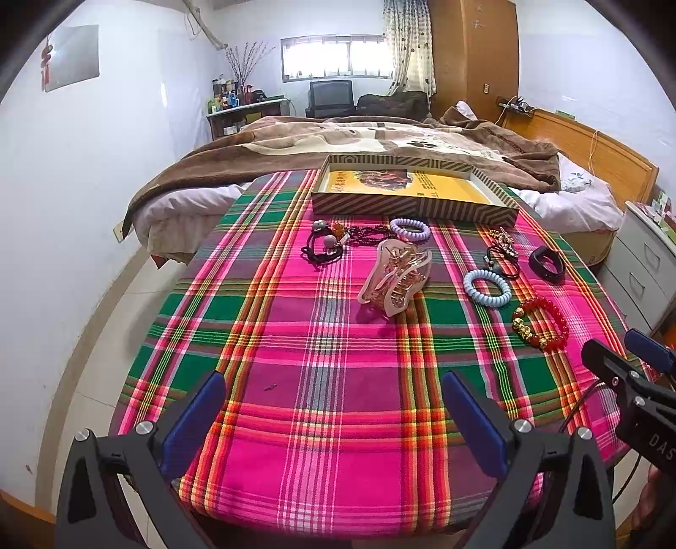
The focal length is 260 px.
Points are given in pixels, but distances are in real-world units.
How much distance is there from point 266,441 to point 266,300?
133mm

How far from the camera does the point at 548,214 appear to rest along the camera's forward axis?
57.9 cm

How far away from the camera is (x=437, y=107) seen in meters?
1.932

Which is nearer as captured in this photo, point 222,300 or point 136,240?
point 222,300

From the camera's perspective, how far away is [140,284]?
1.109 meters

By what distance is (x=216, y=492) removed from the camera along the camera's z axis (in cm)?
11.8

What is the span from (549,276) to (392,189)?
29.6 centimetres

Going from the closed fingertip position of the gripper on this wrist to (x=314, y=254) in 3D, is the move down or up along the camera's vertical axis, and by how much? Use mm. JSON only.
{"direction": "up", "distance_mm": 80}

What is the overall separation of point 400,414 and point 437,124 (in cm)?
206.8

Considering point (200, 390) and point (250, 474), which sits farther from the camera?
point (250, 474)

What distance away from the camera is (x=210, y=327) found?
0.720 ft

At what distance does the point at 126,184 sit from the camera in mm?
1025

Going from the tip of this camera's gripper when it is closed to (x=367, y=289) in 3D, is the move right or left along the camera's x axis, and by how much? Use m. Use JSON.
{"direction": "right", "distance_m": 0.027}

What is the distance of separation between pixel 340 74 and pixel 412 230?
274.4 cm

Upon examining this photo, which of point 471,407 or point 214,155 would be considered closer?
point 471,407

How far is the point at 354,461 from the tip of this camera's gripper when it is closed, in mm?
70

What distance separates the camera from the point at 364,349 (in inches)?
7.81

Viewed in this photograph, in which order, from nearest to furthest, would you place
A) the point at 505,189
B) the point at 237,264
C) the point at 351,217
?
the point at 237,264, the point at 351,217, the point at 505,189

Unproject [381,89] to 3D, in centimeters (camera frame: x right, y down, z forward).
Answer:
(47.3, -213.0, 202.7)

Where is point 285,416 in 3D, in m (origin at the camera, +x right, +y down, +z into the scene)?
(-0.034, 0.082, 0.161)

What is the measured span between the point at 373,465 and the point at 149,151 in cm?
191.3

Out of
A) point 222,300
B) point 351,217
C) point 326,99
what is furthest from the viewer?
point 326,99

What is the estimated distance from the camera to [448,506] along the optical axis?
0.108 meters

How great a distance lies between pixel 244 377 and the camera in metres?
0.183

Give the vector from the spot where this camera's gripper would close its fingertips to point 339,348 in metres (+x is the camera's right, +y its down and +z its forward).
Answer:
(0.003, 0.007, 0.070)

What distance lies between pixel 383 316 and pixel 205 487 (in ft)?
0.644

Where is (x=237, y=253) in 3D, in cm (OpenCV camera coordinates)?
(-12.3, -5.3, 30.5)
